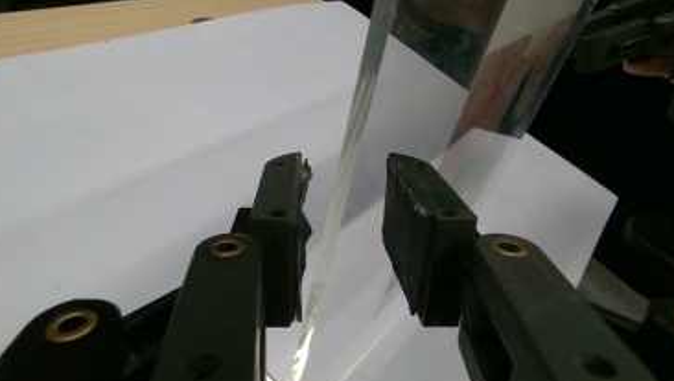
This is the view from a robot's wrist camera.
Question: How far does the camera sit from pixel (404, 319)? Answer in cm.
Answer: 31.1 cm

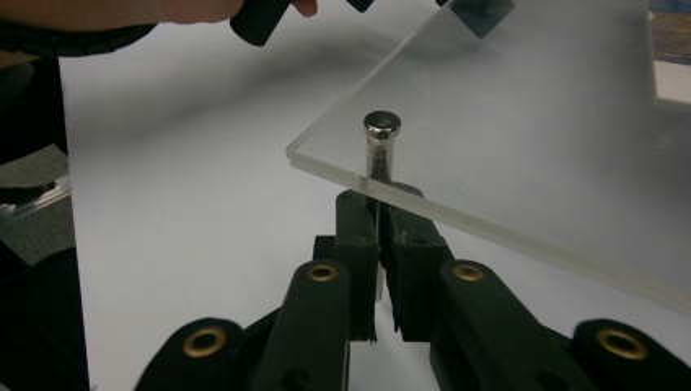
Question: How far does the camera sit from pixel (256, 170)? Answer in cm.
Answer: 18.2 cm

